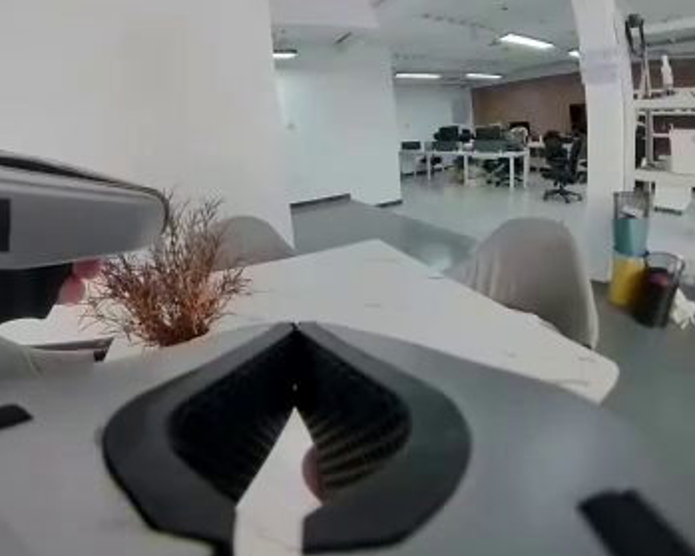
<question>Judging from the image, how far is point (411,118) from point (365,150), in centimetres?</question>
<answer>I get 176cm.</answer>
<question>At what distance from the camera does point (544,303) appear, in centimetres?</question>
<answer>82cm, roughly.</answer>
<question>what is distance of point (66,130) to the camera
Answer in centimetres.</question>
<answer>I'd estimate 71cm.</answer>
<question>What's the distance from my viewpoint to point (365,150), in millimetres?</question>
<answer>About 4719mm.</answer>
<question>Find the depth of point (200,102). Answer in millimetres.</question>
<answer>Approximately 1083mm.</answer>
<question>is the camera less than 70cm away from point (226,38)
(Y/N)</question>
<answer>N</answer>
